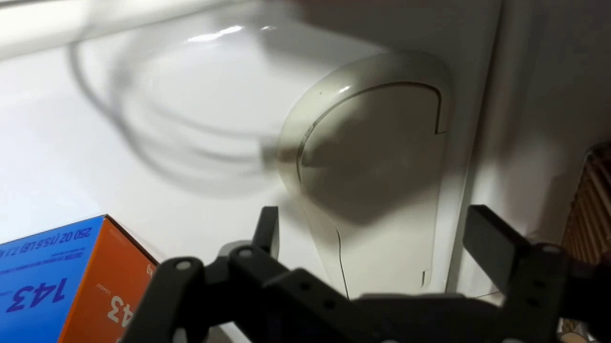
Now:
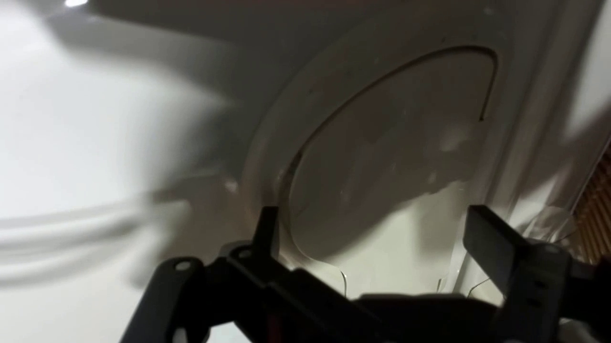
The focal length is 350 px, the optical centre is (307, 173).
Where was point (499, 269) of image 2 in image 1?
on the gripper
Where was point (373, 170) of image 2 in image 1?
[360, 151]
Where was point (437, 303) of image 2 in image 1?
on the gripper
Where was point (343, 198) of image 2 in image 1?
[339, 166]
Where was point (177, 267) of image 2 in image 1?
on the gripper
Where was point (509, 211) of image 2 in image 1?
hidden
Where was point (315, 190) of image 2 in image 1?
[321, 154]
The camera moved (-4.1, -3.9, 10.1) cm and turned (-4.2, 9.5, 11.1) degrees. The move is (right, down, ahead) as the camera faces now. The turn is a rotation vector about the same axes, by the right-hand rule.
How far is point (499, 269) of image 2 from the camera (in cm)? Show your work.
Same point in image 1: it moves with the camera, so can't triangulate
Estimated depth ≈ 13.2 cm
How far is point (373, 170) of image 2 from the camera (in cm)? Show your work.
Same point in image 1: (360, 151)
Lens distortion: small
Corrected for the turn = (360, 151) rotated by (4.2, -9.5, -11.1) degrees = (294, 121)
Shift in x = 294 - 373 = -79 px
Pixels from centre = 294 - 307 = -13 px
Depth = (focal length * move right - pixels from centre * move ahead) / shift = (350 * (-4.1) - (-13) * 10.1) / (-79) = (-1435 - (-131.3)) / (-79) = -1303.7 / (-79) = 16.5 cm
